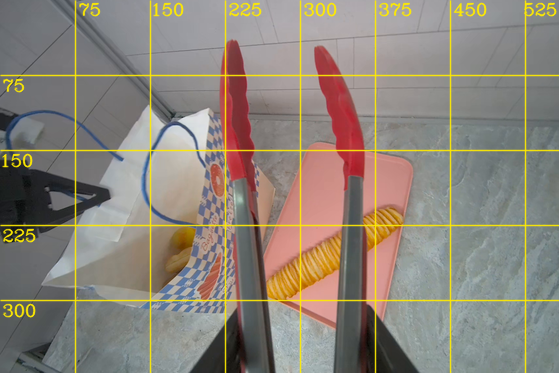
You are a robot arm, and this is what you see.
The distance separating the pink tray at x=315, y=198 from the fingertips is 444 millimeters.
